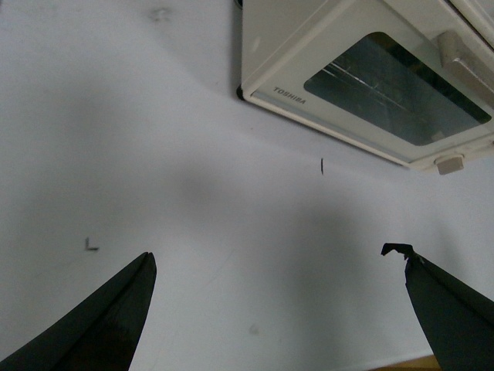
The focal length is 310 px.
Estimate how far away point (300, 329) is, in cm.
29.0
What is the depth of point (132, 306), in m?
0.083
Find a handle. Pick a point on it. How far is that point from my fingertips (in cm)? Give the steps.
Where the fingertips would meet: pixel (273, 255), depth ≈ 10.2 cm
Handle: pixel (460, 61), depth ≈ 20.5 cm
Ahead = object depth − fingertip depth = 20.5 − 10.2 = 10.3 cm
Right of the fingertips ≈ 13.5 cm
Down from the fingertips ≈ -10.8 cm
Distance = √(ahead² + right² + down²) = √(10.3² + 13.5² + (-10.8)²) = 20.1 cm
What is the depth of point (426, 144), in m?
0.391
